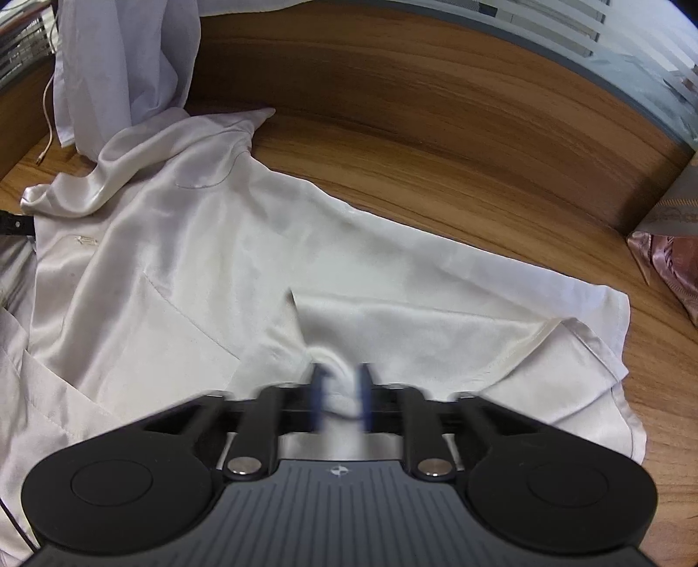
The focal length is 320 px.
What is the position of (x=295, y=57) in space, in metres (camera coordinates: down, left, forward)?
(-0.240, 0.043, 0.260)

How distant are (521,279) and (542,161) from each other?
13.4 cm

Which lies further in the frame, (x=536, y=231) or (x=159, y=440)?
(x=536, y=231)

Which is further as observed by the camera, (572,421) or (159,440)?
(572,421)

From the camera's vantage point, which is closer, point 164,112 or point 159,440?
point 159,440

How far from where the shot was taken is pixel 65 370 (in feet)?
0.522

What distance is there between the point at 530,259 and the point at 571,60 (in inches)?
6.78

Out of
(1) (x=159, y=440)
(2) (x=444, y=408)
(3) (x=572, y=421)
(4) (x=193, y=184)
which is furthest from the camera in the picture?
(4) (x=193, y=184)

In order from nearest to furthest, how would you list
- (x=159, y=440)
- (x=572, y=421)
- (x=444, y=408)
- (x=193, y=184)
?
(x=159, y=440)
(x=444, y=408)
(x=572, y=421)
(x=193, y=184)

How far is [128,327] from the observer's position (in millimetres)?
179

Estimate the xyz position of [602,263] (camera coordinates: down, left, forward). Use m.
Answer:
(-0.035, -0.240, 0.232)

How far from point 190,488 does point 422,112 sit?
1.028ft

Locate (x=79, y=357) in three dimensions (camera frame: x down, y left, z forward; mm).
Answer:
(37, 170, 166)

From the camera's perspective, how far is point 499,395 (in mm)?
169

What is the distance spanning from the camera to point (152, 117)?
25.2 cm

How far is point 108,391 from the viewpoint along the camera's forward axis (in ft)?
0.517

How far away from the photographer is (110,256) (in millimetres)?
193

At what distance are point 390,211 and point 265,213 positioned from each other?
0.093m

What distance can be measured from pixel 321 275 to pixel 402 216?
0.276ft

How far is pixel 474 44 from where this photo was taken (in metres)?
0.189

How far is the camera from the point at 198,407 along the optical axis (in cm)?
7.9

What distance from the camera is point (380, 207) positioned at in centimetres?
24.4

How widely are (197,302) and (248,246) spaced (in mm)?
51
